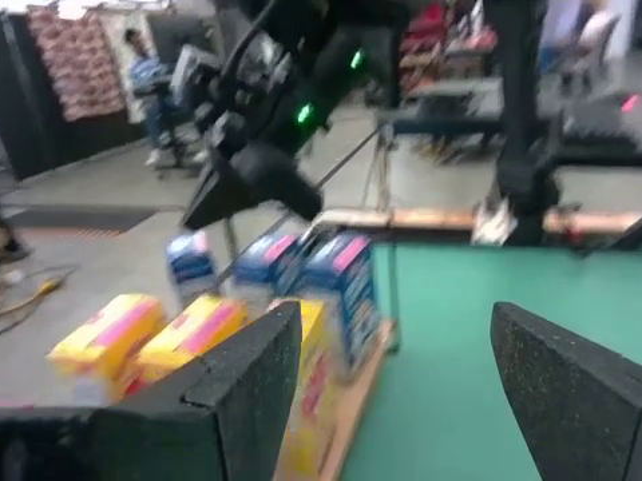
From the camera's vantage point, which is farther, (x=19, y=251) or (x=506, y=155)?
(x=19, y=251)

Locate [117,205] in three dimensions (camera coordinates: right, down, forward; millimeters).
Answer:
(-1792, -312, 3986)

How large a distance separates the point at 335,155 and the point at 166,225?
1.98 m

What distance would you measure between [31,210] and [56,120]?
56.30 inches

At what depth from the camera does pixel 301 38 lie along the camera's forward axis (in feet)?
1.04

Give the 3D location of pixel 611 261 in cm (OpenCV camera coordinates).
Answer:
(43.2, 3.1, 60.5)

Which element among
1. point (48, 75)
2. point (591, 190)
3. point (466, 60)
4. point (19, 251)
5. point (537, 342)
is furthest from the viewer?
point (48, 75)

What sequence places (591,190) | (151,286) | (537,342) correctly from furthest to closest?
1. (591,190)
2. (151,286)
3. (537,342)

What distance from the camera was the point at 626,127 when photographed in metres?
0.97

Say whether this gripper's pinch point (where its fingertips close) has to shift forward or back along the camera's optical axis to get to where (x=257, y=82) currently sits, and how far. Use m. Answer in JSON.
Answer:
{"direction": "forward", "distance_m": 0.213}

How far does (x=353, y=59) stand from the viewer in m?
0.34

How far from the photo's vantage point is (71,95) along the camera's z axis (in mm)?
5140

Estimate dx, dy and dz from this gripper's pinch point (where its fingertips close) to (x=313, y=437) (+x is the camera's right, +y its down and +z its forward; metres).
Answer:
(-0.024, 0.119, 0.196)

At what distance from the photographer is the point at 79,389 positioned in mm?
325

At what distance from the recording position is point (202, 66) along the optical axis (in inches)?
11.69

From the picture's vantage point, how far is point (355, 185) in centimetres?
376.2

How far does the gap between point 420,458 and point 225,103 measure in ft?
1.10

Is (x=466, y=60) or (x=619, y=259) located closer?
(x=619, y=259)

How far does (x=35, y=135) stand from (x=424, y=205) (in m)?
4.32

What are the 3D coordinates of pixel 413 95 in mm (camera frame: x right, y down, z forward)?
(266, -412, 1215)

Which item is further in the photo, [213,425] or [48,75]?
[48,75]

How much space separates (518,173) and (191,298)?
475mm

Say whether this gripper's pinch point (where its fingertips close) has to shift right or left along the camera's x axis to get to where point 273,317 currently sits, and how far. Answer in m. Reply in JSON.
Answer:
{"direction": "left", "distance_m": 0.030}

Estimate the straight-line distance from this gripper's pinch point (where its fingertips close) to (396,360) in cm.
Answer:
40.8

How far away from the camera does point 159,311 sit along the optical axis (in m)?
0.36

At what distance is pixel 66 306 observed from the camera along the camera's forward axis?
2.49 metres

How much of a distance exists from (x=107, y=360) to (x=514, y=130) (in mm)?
556
